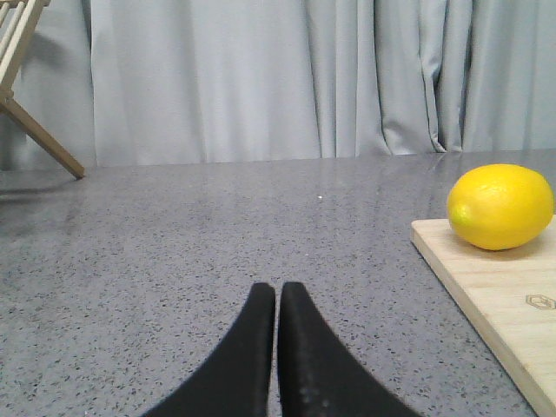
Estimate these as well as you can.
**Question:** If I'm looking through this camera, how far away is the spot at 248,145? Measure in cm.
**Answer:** That's 71.7 centimetres.

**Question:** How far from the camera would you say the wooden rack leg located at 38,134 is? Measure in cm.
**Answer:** The wooden rack leg located at 38,134 sits about 54.9 centimetres away.

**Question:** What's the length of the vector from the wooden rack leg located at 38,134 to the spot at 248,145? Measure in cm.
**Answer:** Around 30.5 centimetres, point to point.

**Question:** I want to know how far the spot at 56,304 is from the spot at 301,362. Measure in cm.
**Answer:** Looks like 30.5 centimetres.

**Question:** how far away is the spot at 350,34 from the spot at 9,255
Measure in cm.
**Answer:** Around 52.3 centimetres, point to point.

